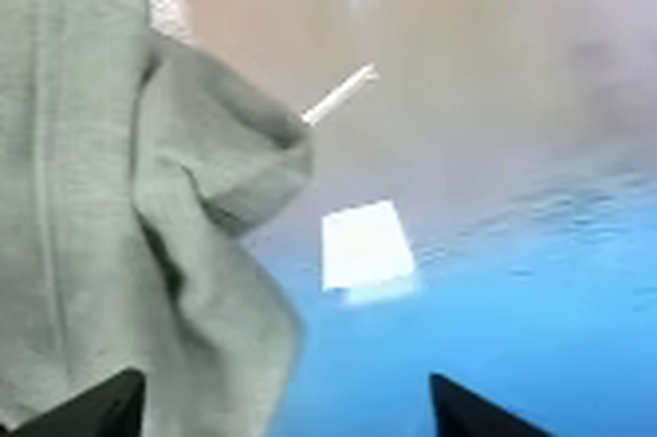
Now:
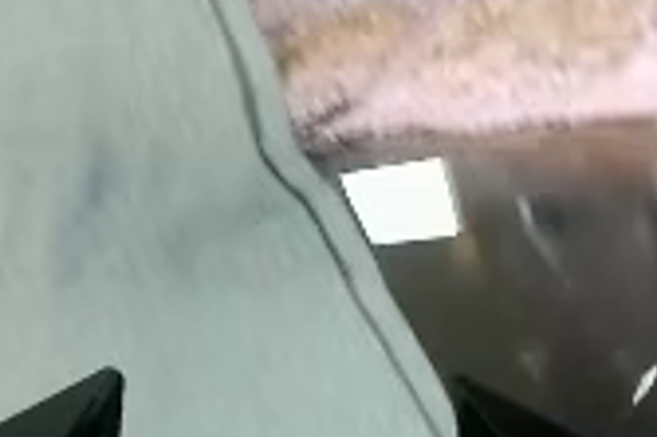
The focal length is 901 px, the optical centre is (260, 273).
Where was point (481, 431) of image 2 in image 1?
on the gripper
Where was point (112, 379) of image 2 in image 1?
on the gripper
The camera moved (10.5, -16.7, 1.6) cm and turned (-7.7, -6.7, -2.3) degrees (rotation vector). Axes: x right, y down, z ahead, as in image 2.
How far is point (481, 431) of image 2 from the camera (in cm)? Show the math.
Match in image 1: it moves with the camera, so can't triangulate
Depth by eye ≈ 17.1 cm
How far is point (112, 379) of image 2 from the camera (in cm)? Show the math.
Match in image 1: it moves with the camera, so can't triangulate
Depth by eye ≈ 18.9 cm
